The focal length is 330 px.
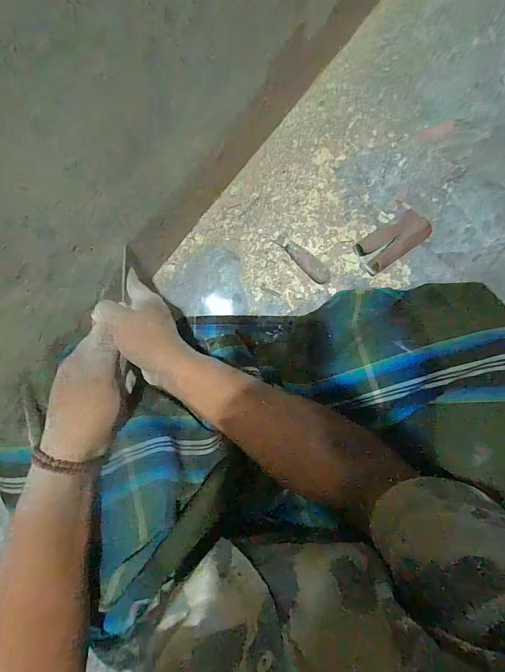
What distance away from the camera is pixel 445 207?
516mm

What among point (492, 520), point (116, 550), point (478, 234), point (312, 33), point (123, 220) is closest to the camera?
point (492, 520)

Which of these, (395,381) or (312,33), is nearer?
(395,381)

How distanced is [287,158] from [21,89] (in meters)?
0.407

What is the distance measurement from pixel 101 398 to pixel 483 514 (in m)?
0.312

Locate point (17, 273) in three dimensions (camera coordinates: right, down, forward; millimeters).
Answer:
(-204, -54, 285)

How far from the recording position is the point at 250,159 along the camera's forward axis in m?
0.524

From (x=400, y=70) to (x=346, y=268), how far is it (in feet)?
1.105

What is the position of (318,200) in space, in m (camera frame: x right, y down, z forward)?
(0.104, -0.216, 0.520)

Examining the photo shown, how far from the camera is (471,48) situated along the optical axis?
52.3 centimetres

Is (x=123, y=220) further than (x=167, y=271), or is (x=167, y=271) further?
(x=167, y=271)

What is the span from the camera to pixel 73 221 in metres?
0.304

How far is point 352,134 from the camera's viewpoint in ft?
1.716

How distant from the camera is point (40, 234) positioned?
0.921 ft

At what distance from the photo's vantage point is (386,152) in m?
0.517

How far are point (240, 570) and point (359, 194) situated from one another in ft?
1.704

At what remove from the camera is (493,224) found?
0.503m

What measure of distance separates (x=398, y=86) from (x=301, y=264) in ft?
1.075

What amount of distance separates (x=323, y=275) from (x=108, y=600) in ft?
1.529

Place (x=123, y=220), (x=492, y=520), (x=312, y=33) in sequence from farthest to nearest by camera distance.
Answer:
1. (x=312, y=33)
2. (x=123, y=220)
3. (x=492, y=520)

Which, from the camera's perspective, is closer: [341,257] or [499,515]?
[499,515]

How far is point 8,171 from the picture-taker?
0.721 feet

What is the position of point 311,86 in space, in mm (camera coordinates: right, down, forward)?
(94, -399, 524)
